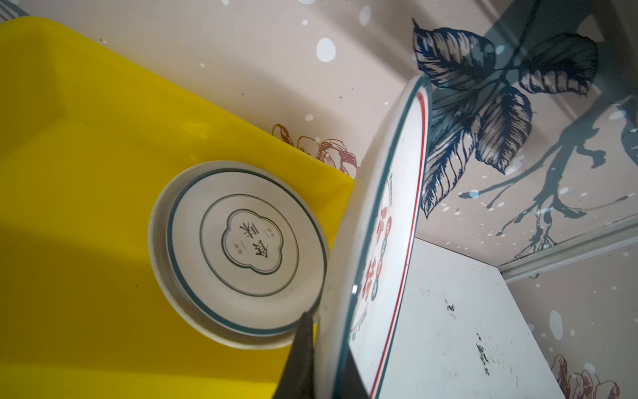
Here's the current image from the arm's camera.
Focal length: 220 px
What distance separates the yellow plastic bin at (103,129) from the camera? 26.6 centimetres
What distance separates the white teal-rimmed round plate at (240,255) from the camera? 22.8 centimetres
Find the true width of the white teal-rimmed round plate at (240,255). 17.4 centimetres
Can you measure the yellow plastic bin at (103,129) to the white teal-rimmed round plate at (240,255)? 22.3 centimetres
